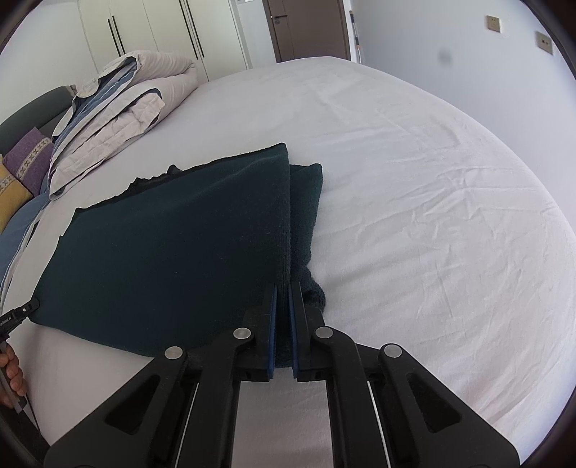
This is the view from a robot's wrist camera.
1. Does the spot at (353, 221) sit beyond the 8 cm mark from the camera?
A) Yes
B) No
A
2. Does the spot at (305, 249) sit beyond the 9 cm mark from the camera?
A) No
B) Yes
B
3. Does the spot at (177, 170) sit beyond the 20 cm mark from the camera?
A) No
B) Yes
B
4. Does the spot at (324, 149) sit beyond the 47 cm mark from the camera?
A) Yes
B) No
B
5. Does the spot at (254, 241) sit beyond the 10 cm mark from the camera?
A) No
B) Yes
B
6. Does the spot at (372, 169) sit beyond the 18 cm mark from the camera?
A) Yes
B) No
A
